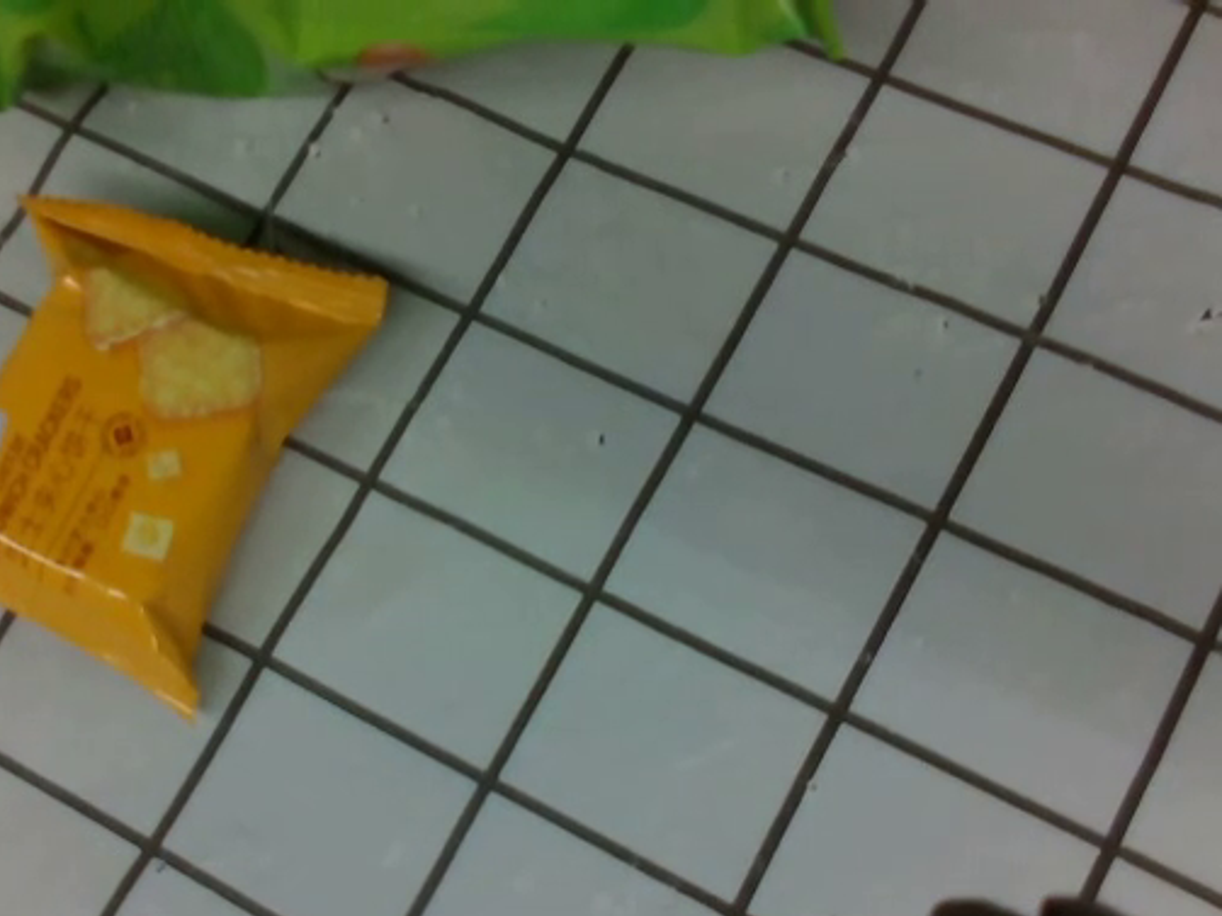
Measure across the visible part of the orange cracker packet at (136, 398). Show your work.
Real size ~ 7.7 cm
Edge pixels: (32, 618), (213, 238)
Size in the image = sqrt((213 - 32)**2 + (618 - 238)**2) = 421 px
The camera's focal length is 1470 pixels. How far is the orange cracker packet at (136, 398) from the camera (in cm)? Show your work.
Depth = focal length * real size / size in the image = 1470 * 7.7 / 421 = 26.9 cm
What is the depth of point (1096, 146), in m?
0.277
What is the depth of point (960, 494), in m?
0.261
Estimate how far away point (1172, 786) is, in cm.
24.3
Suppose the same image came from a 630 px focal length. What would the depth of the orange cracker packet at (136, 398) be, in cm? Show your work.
Depth = focal length * real size / size in the image = 630 * 7.7 / 421 = 11.5 cm
